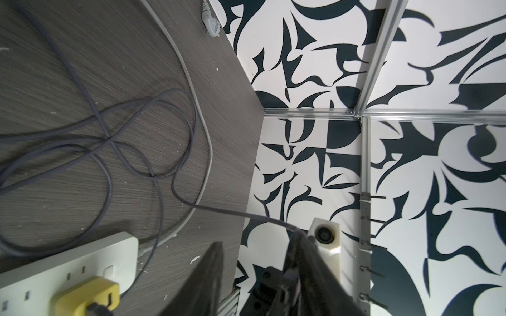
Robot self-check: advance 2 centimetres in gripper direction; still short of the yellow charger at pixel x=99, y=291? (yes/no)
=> yes
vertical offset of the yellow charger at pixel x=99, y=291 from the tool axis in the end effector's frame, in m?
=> 0.118 metres down
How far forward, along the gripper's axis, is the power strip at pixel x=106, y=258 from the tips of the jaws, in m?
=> 0.081 metres
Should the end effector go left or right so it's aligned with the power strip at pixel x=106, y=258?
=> left
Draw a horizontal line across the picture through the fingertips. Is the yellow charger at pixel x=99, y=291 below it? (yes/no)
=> yes
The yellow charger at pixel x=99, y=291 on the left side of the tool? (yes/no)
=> yes
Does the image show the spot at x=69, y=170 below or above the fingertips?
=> above
